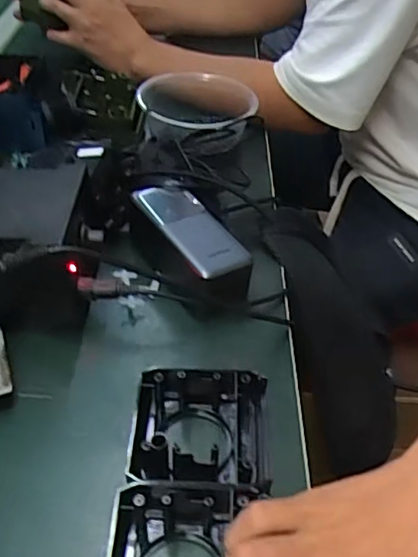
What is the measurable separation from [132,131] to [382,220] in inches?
15.21

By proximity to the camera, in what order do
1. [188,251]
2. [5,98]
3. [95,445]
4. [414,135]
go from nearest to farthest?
[95,445] → [188,251] → [5,98] → [414,135]

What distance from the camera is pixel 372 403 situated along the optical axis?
22.51 inches

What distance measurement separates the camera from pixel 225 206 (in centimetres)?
58.8

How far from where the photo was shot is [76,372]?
444 millimetres

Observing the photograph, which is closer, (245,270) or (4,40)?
(245,270)

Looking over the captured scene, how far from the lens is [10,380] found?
415mm

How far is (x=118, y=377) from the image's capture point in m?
0.444

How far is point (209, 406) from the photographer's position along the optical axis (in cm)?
41.8

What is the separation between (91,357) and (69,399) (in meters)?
0.043

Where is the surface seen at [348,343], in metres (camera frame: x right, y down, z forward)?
(0.137, 0.064, 0.568)

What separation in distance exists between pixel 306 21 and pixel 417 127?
0.218 meters

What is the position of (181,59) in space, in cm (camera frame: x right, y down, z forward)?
(-3.6, -28.9, 78.0)

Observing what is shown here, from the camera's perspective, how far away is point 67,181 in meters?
0.464

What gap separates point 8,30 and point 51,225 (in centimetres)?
53.6

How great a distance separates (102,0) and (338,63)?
0.318 meters

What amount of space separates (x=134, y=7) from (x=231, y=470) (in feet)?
2.424

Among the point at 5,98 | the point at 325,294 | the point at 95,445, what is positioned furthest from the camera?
the point at 5,98

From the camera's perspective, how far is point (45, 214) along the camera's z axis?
1.436 ft

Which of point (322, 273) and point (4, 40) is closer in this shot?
point (322, 273)

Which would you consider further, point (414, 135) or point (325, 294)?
point (414, 135)

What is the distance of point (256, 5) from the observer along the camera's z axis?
3.065ft

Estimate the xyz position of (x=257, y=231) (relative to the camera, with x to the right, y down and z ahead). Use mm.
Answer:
(47, -45, 561)
